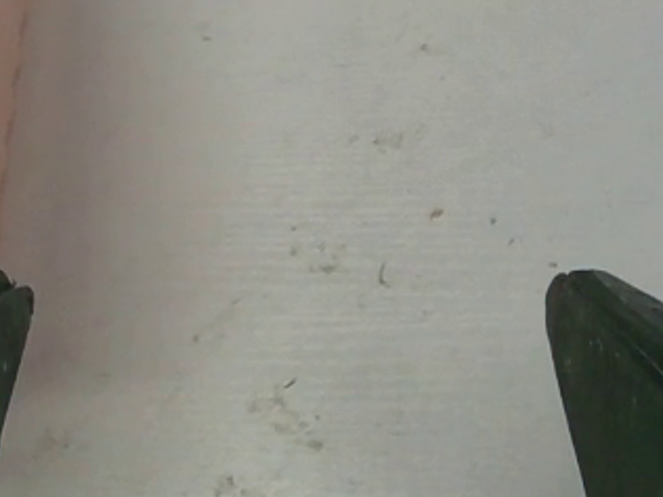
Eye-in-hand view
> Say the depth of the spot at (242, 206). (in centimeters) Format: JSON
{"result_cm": 32.5}
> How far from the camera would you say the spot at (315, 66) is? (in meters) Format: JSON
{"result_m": 0.349}
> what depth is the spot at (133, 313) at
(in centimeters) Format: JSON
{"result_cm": 31.3}
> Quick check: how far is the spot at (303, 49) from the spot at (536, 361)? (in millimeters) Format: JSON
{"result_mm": 155}
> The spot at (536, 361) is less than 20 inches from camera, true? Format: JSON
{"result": true}
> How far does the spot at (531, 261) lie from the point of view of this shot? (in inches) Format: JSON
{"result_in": 11.5}
